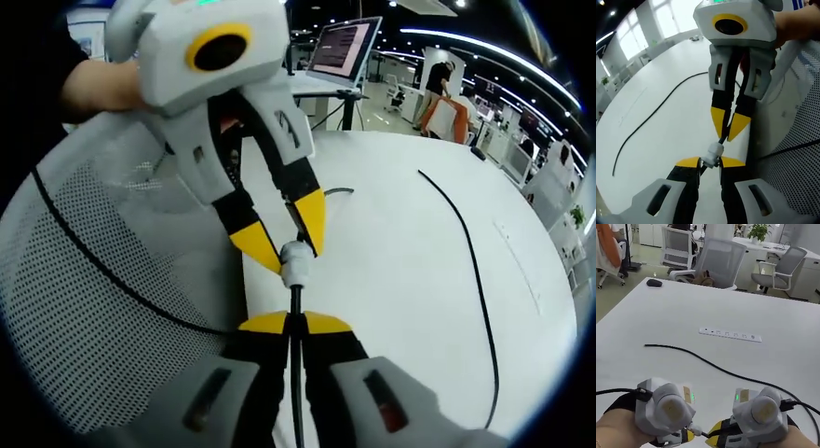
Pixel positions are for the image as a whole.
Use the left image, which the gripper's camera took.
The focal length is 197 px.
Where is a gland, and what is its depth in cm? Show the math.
Location: (295, 262)
Opposite edges: (281, 265), (310, 265)
Size in pixels = 310 - 281 = 29 px
Physical size ~ 1.9 cm
Distance = focal length * physical size / size in pixels = 197 * 1.9 / 29 = 12.9 cm
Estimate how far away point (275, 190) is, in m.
0.345
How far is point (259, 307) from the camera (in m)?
0.208
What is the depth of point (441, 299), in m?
0.207
